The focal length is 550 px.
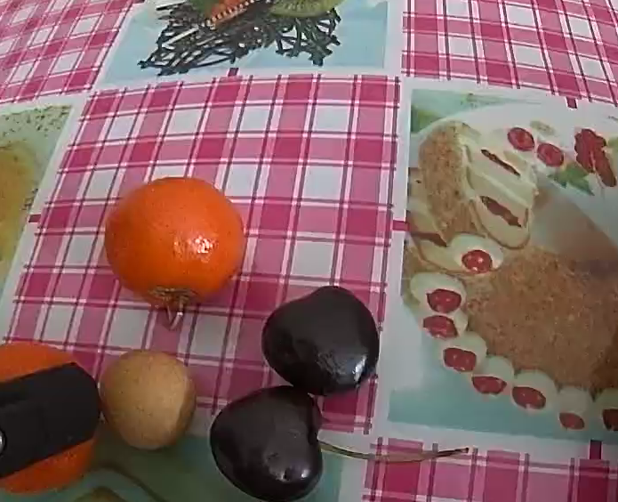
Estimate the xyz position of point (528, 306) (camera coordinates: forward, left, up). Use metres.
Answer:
(0.143, -0.061, -0.013)

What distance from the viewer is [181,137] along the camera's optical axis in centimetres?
18.6

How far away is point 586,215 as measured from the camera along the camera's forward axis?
0.154m

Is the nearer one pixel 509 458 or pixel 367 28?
pixel 509 458

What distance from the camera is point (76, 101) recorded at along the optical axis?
207mm

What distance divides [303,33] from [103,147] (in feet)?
0.288

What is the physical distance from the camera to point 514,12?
201mm

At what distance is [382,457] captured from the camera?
0.421 ft

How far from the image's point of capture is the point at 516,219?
0.512 feet

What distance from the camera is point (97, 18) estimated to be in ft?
0.770

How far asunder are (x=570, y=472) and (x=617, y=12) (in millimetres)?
196

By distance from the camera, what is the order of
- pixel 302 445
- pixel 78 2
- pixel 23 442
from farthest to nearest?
pixel 78 2 → pixel 302 445 → pixel 23 442

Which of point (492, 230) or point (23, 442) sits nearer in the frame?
point (23, 442)

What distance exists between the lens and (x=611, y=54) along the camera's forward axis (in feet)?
0.618

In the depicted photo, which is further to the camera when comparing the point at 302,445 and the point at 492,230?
the point at 492,230

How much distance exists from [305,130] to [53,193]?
0.092m

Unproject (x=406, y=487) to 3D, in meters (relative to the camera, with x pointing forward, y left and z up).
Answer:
(0.124, -0.025, -0.057)

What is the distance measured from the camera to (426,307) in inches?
5.76

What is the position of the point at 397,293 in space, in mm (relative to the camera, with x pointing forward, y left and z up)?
(149, -24, -11)

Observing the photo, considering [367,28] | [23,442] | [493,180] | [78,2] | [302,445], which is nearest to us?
[23,442]

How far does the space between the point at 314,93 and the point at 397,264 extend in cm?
7.2

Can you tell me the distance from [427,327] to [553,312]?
3.7 centimetres
